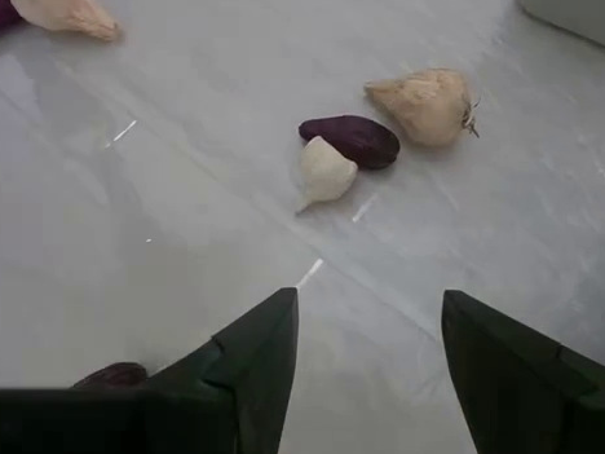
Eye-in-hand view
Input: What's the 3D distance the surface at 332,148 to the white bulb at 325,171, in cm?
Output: Around 1.4 centimetres.
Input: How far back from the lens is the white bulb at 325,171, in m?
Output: Around 0.227 metres.
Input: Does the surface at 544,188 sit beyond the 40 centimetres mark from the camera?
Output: No.
